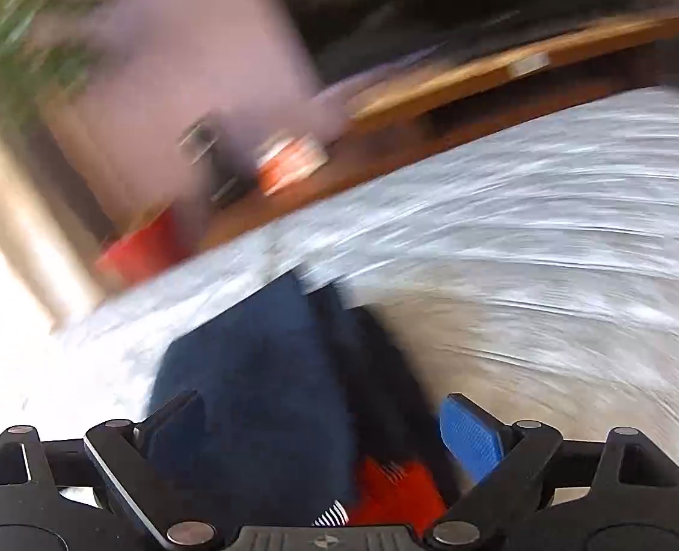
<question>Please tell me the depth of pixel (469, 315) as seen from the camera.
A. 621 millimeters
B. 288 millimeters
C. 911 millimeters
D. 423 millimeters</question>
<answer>B.</answer>
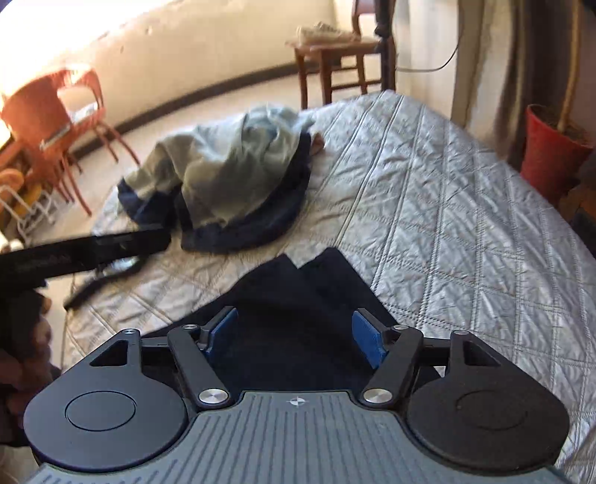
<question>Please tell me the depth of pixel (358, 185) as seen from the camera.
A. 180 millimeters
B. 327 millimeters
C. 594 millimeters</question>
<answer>B.</answer>
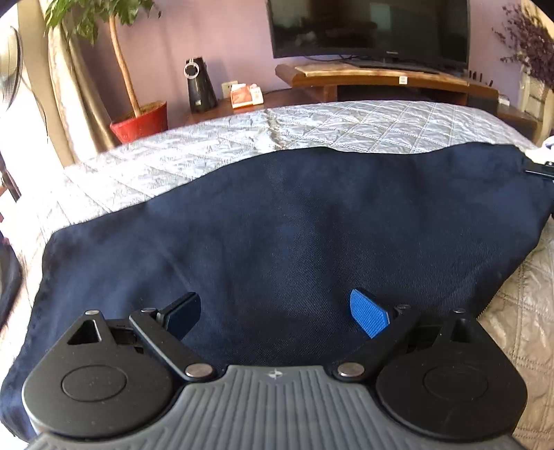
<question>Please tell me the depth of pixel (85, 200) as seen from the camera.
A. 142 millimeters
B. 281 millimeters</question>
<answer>B.</answer>
